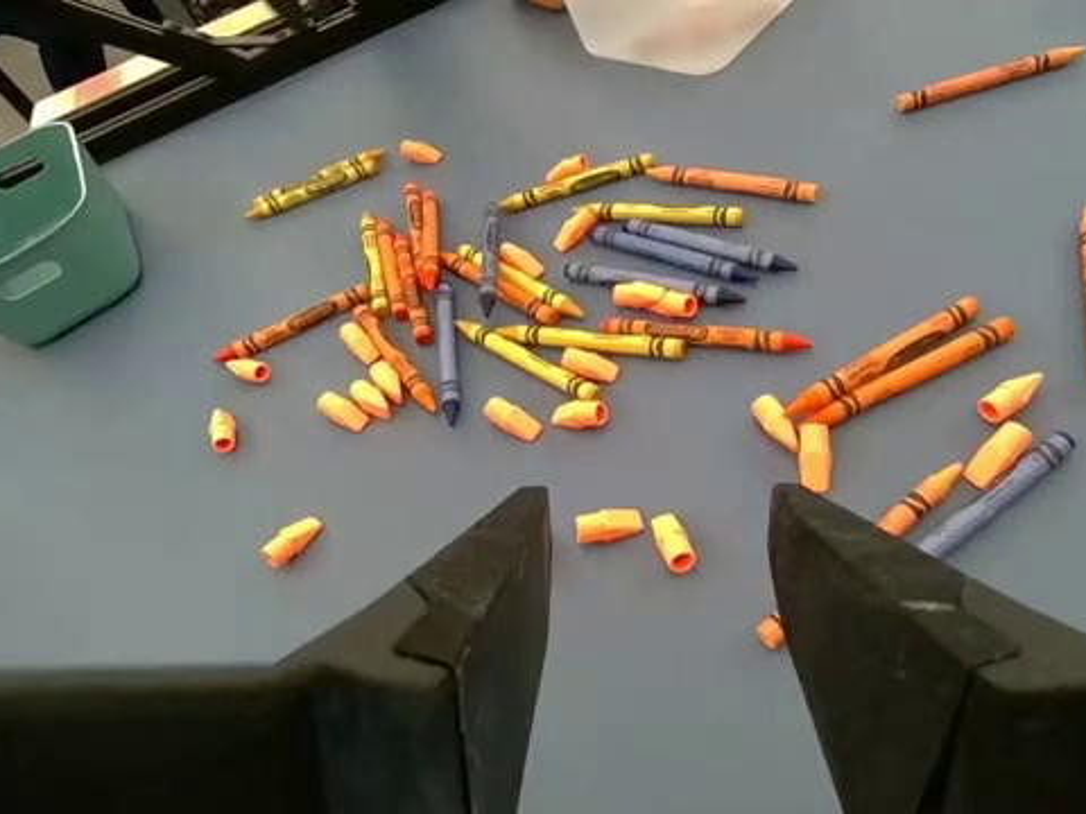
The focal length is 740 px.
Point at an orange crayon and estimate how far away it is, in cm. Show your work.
Position in the image: (992, 335)
Edges: (815, 422), (1012, 325)
Size in the image = sqrt((1012 - 815)^2 + (422 - 325)^2) = 220 px
Actual size ≈ 8.6 cm
Distance from the camera = focal length * actual size / size in the image = 740 * 8.6 / 220 = 28.9 cm
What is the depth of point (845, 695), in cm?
8.3
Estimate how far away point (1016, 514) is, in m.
0.24
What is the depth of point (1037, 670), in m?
0.06
